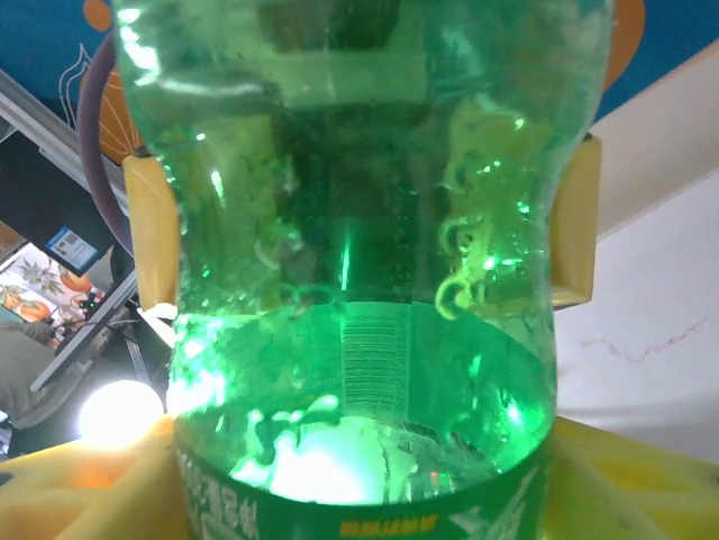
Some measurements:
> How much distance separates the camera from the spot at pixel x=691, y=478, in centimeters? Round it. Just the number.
6
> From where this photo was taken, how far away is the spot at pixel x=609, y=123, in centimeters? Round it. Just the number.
59
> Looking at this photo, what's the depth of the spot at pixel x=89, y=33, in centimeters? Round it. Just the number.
55
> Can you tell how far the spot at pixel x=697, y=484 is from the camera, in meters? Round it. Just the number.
0.06
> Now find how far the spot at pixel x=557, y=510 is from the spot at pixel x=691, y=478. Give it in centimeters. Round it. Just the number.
2
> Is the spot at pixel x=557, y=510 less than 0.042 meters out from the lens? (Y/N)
N.
